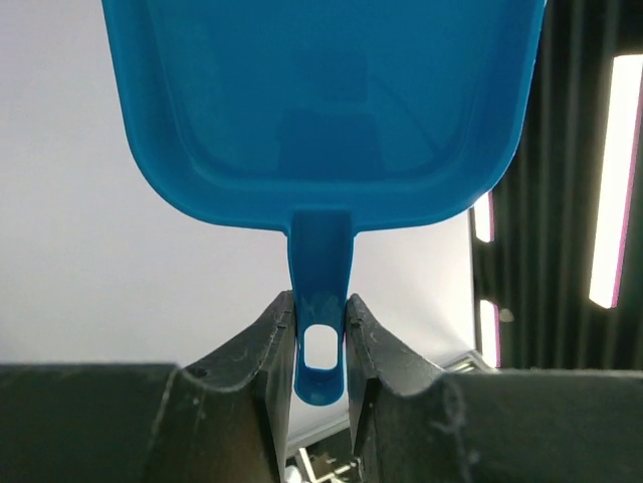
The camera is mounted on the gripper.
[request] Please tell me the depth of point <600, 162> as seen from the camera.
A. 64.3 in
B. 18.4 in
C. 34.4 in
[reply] A.
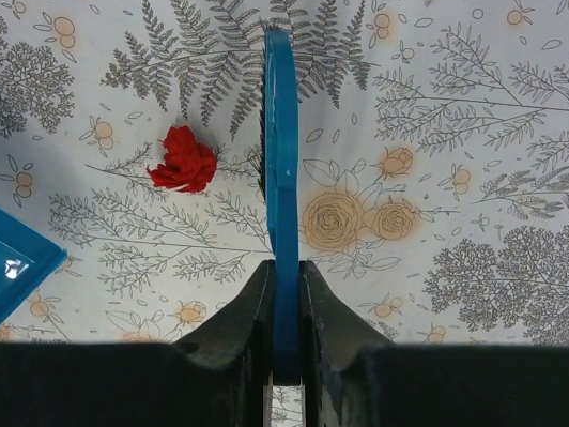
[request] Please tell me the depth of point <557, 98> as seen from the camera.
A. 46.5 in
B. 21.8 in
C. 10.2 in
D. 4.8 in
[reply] C.
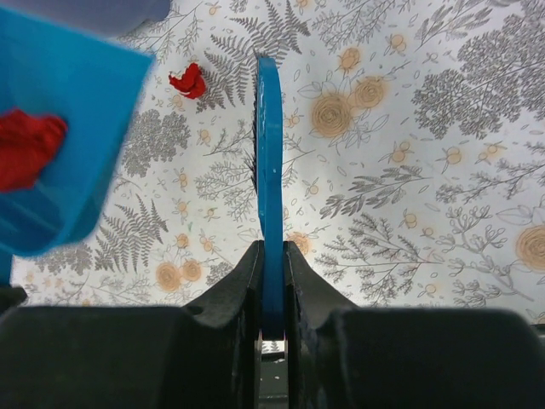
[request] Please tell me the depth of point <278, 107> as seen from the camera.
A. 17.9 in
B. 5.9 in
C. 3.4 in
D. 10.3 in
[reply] B.
